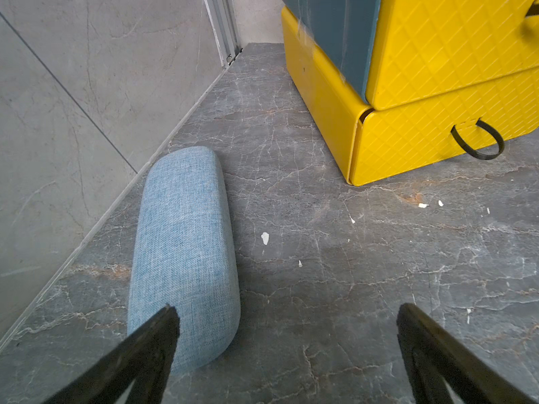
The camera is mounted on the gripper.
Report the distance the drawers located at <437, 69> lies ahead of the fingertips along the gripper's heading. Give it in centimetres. 7.9 cm.
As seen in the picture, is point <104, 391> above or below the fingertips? Below.
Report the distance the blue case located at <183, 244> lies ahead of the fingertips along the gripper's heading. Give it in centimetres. 5.3 cm.
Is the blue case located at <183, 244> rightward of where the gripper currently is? No.
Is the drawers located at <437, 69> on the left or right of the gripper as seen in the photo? Right.
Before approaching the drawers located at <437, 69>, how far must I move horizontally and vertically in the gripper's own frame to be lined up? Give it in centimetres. Right 8.3 cm / up 8.9 cm.
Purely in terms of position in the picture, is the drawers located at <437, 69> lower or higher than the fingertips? Higher.
